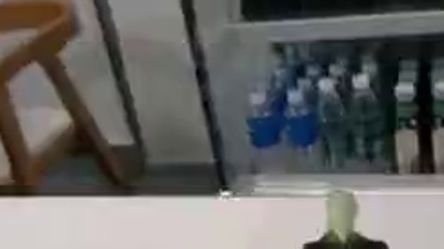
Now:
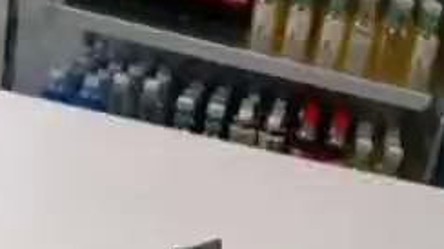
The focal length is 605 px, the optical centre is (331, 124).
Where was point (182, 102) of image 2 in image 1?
[401, 92]
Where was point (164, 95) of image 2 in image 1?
[378, 88]
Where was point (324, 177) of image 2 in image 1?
out of view
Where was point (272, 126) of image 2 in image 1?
out of view
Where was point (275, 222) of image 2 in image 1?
out of view
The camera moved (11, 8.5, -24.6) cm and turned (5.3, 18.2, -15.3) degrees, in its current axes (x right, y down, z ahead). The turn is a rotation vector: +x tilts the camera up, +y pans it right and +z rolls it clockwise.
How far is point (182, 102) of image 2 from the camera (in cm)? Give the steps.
Match in image 1: (401, 92)
Lens distortion: small
With the camera's turn undone = (401, 92) rotated by (-5.3, -18.2, 15.3) degrees = (208, 142)
Parallax in y = 142 − 102 = 40 px
Pixels from centre = 142 − 124 = 18 px
Depth = (focal length × move down − pixels from centre × move ahead) ÷ parallax = (605 × 8.5 − 18 × (-24.6)) ÷ 40 = (5142.5 − (-442.8)) ÷ 40 = 5585.3 ÷ 40 = 139.6 cm
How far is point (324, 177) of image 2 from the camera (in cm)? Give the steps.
Match in image 1: out of view, so can't triangulate
Estimated depth ≈ 63.6 cm
